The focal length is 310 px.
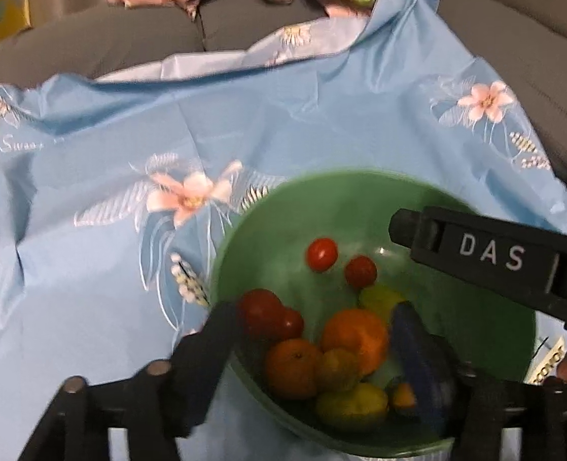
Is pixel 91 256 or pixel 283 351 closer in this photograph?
pixel 283 351

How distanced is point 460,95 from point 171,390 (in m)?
0.649

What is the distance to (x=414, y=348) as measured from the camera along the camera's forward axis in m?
0.085

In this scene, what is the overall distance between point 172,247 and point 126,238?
0.072 meters

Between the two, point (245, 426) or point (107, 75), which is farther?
point (107, 75)

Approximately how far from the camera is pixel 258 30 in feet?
1.639

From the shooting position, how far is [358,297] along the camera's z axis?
22.6cm

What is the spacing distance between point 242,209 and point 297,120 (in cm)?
20.0

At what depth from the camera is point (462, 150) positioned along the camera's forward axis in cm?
43.5

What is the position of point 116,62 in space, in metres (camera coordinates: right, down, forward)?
(-0.295, -0.282, 0.422)

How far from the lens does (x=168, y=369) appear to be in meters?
0.076

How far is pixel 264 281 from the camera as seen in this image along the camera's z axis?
9.21 inches

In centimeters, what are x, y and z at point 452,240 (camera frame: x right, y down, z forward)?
(4.7, 0.3, 7.9)

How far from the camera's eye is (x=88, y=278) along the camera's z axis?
0.245 metres

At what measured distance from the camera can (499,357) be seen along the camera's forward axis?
15.4 centimetres

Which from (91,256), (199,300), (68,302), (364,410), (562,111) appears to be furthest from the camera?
(562,111)

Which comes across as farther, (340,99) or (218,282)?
(340,99)

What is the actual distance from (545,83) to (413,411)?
0.685 m

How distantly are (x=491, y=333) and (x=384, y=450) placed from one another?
0.129 m

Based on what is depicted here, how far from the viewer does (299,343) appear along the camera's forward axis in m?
0.185

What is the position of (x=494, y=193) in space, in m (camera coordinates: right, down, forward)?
(0.296, -0.052, 0.365)

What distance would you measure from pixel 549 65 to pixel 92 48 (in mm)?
919

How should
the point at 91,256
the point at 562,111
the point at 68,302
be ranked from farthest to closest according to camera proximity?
the point at 562,111 > the point at 91,256 > the point at 68,302
